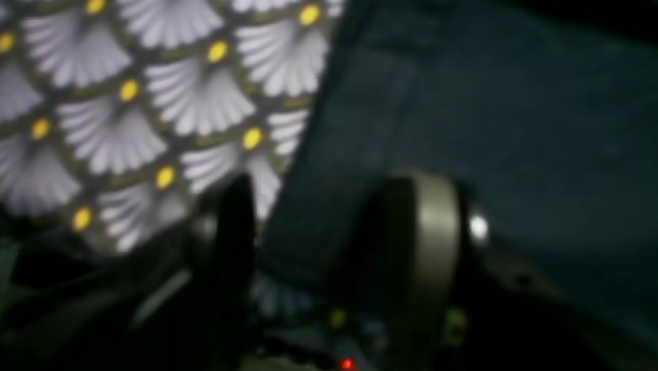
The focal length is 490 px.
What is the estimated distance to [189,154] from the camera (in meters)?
0.143

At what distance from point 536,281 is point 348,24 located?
0.316ft

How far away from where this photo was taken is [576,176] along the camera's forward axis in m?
0.138

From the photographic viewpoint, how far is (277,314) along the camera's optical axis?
0.433 ft

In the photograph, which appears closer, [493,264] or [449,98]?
[493,264]

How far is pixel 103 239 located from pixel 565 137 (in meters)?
0.133

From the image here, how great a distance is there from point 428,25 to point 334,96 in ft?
0.107

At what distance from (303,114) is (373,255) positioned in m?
0.047

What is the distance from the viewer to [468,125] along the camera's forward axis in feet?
0.459

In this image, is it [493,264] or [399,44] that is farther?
[399,44]

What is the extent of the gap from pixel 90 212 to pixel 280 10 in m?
0.080

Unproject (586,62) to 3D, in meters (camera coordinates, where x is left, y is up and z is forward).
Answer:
(-0.073, 0.034, 0.143)

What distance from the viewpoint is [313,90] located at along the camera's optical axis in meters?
0.146

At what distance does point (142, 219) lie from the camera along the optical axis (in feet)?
0.458

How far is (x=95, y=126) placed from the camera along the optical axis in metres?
0.144

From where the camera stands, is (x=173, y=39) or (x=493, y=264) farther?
(x=173, y=39)

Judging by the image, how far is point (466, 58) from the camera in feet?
0.469

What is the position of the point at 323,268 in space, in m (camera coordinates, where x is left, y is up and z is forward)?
(0.001, -0.022, 0.129)

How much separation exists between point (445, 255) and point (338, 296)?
0.156ft

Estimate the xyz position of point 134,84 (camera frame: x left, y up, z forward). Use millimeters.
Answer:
(56, 29, 146)

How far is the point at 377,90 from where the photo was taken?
0.455ft
